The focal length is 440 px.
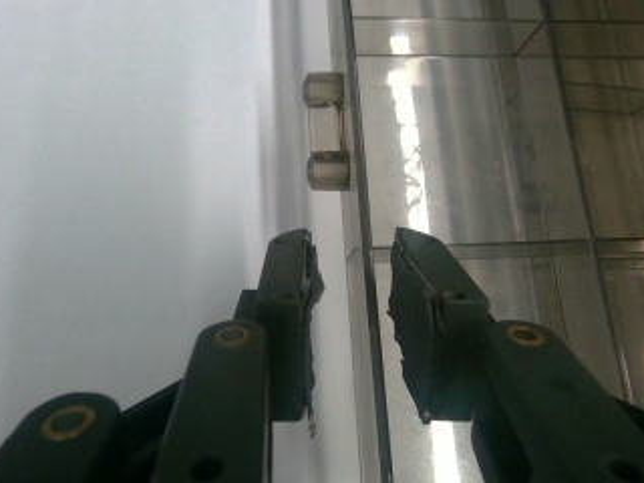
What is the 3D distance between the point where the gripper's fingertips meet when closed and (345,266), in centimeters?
5.1

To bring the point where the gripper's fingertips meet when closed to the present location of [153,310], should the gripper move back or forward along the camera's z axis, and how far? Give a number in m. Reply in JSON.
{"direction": "forward", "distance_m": 0.034}

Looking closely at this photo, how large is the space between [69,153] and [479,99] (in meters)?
0.165

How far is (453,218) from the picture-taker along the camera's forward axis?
175 millimetres

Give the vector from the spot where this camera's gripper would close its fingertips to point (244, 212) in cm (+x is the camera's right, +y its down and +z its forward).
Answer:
(-3.5, -1.7, 4.7)

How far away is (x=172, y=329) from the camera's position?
0.147 metres

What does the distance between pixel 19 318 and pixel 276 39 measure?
0.139 metres

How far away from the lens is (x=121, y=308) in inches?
5.69

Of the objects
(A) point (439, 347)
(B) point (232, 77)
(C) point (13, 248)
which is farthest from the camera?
(B) point (232, 77)

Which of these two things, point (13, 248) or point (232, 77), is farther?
point (232, 77)

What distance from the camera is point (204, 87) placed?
16.7 centimetres

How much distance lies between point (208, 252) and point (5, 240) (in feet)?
0.215

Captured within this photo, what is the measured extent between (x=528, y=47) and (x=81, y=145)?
0.193 metres

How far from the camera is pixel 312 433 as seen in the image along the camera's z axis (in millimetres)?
150

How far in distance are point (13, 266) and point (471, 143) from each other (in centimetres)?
17.7

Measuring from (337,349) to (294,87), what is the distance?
103mm

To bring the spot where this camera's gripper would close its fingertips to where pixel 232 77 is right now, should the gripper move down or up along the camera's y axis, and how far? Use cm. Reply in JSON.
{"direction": "up", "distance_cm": 7.0}

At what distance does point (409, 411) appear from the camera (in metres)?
0.156

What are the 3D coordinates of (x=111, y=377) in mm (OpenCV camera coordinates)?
(-68, 44, 140)

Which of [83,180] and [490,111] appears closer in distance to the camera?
[83,180]

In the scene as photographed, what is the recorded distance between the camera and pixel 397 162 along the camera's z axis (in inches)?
6.94

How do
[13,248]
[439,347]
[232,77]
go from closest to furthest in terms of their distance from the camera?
[439,347] → [13,248] → [232,77]

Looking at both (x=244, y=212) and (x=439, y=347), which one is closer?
(x=439, y=347)

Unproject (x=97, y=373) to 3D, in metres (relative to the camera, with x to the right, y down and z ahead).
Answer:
(-0.072, 0.043, 0.139)

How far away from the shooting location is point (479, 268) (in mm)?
173

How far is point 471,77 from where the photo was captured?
0.192 metres

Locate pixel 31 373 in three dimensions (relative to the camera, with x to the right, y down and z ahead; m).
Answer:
(-0.092, 0.042, 0.135)
